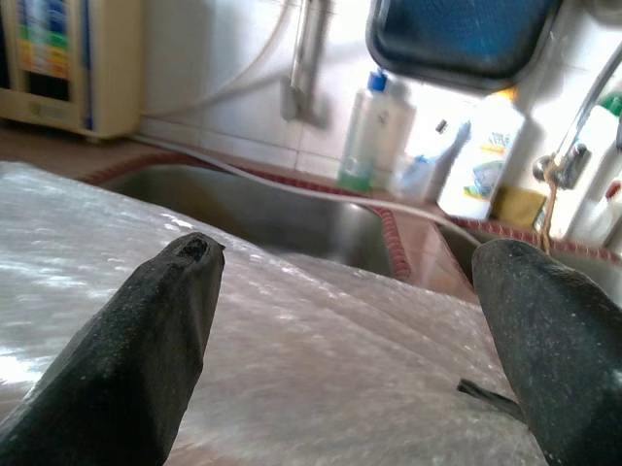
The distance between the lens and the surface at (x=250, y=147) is 0.762 m.
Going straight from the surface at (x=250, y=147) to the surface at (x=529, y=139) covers 0.517 m.
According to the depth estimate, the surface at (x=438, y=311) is 0.342 m from the camera.
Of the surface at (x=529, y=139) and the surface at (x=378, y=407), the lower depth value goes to the surface at (x=378, y=407).
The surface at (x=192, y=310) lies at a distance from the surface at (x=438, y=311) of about 0.301 m.
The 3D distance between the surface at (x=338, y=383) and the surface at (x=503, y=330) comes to 0.171 m.
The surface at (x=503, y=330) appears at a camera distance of 0.086 m.
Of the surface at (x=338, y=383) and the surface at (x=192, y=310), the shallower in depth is the surface at (x=192, y=310).
